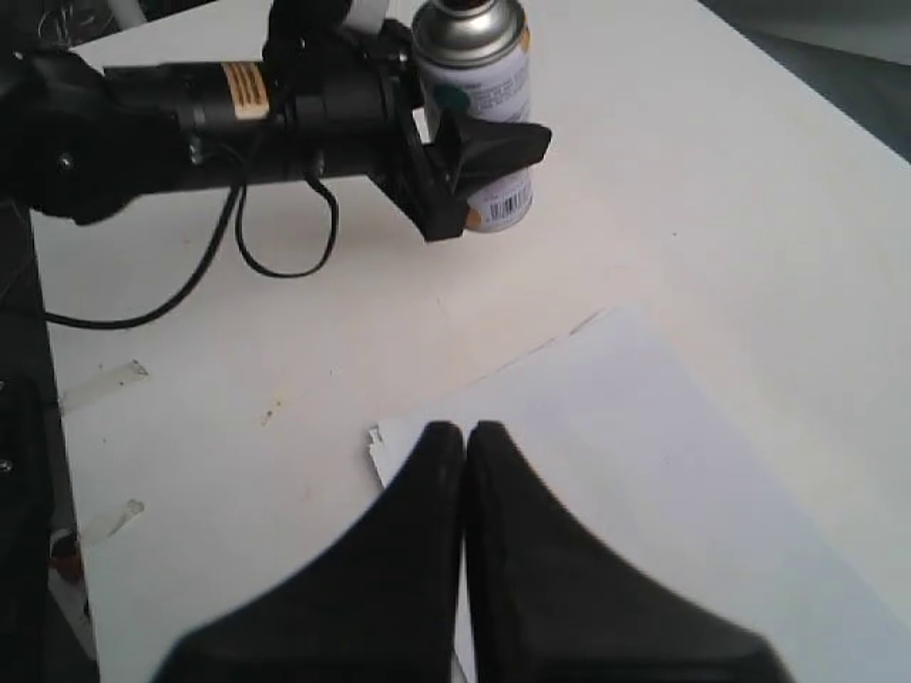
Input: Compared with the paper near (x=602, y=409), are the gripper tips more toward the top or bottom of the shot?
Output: bottom
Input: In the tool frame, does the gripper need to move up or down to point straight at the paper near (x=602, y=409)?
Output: down
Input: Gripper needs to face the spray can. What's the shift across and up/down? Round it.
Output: 1 centimetre right / 8 centimetres up
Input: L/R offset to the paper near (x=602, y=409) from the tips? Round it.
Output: 11 centimetres right
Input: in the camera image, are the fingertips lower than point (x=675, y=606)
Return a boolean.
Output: false
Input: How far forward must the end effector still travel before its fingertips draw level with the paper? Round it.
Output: 33 centimetres
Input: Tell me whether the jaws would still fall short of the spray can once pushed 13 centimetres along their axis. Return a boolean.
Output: true
